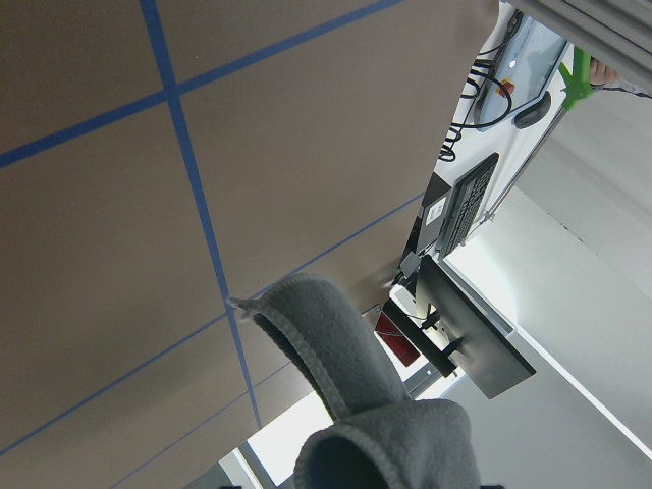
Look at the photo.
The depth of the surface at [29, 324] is 43.9 centimetres.
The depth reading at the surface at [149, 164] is 39.4 centimetres.
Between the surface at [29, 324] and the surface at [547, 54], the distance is 99.8 centimetres.
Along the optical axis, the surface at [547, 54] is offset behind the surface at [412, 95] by 37.3 centimetres.
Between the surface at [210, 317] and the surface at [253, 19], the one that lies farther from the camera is the surface at [210, 317].
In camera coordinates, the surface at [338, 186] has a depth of 62.9 centimetres.
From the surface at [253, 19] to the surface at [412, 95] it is 27.3 centimetres.
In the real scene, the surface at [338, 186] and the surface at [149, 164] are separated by 28.6 centimetres, point to point.
